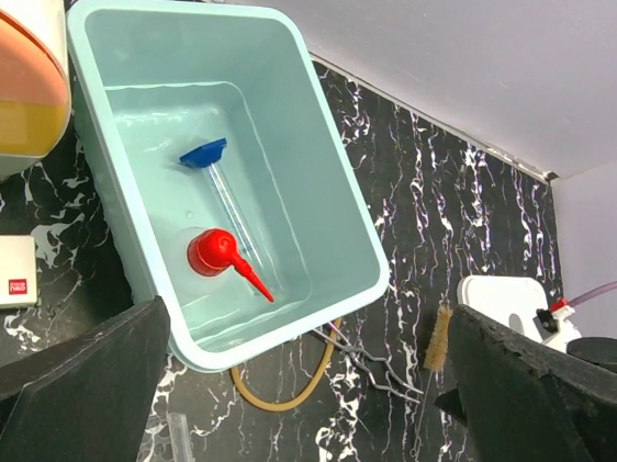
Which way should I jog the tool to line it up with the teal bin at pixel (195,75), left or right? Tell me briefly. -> Should be left.
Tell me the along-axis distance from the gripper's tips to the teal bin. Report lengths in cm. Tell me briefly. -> 36.7 centimeters.
